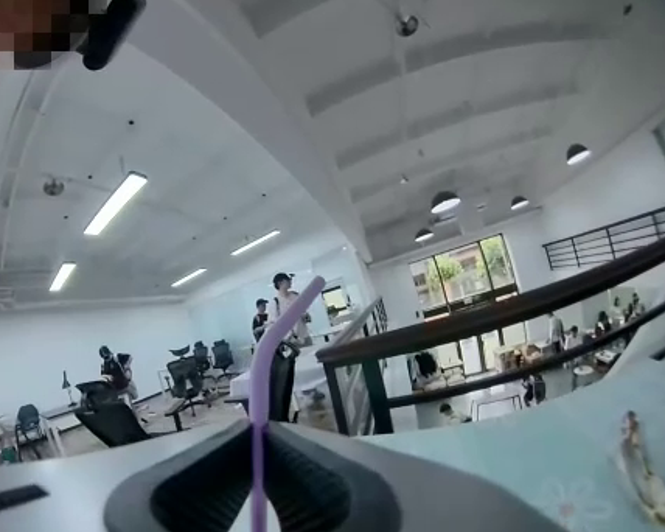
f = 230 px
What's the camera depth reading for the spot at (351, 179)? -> 5.04 meters.
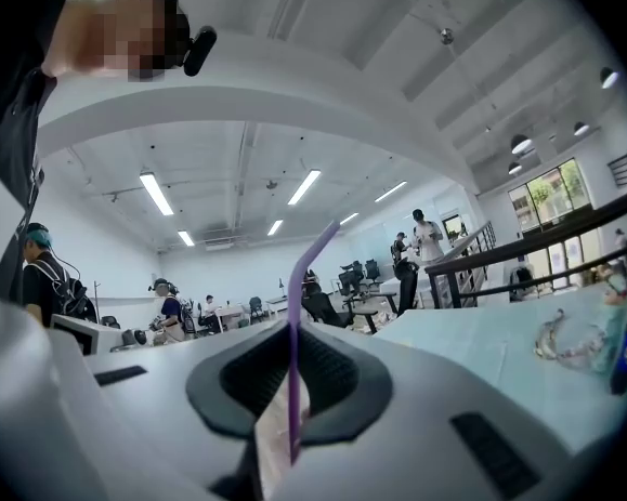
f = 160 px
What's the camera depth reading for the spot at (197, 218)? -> 3.82 meters.
